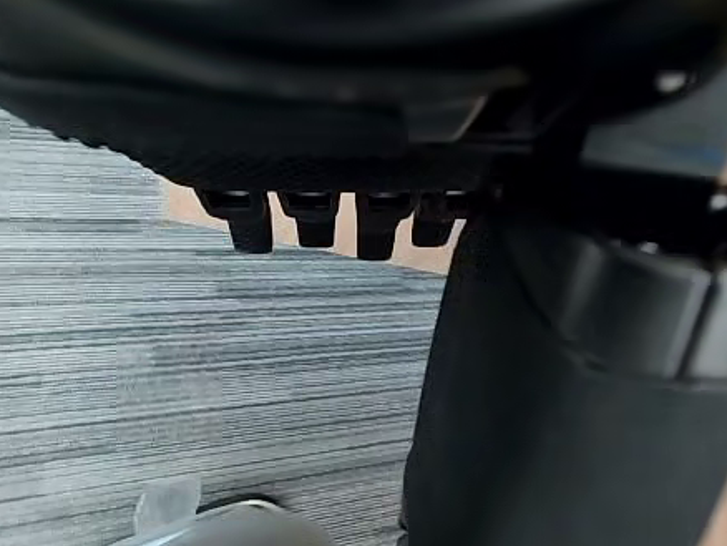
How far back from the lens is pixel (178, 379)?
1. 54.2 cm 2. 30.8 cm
1
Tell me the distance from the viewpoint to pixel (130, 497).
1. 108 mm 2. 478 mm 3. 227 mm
2
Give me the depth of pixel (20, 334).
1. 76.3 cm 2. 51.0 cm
2
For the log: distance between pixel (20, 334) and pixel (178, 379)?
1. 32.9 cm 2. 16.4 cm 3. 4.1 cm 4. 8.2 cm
2
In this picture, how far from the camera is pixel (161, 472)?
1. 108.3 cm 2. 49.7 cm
2
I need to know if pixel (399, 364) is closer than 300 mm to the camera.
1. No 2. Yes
1
